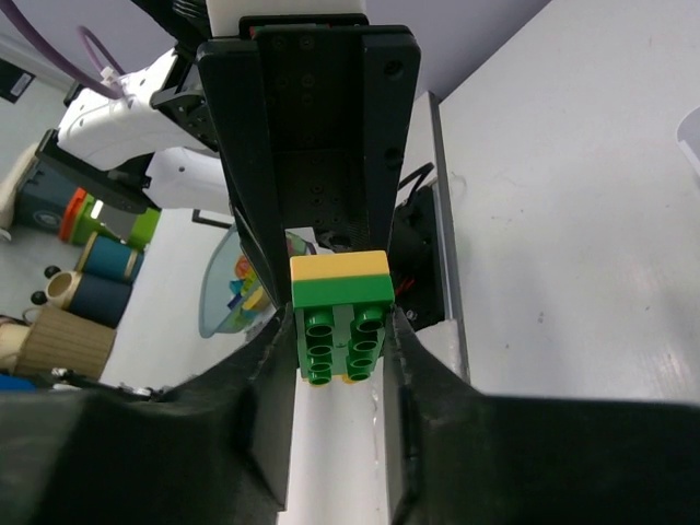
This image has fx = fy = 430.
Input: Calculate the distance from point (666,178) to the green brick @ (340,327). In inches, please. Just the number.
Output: 12.3
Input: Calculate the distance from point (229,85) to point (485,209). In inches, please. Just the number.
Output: 15.0
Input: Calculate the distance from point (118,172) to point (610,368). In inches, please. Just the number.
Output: 19.0
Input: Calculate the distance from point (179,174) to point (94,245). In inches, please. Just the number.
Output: 80.8
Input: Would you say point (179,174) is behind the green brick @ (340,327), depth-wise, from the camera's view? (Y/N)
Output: Y.
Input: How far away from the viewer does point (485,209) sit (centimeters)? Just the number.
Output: 48.0
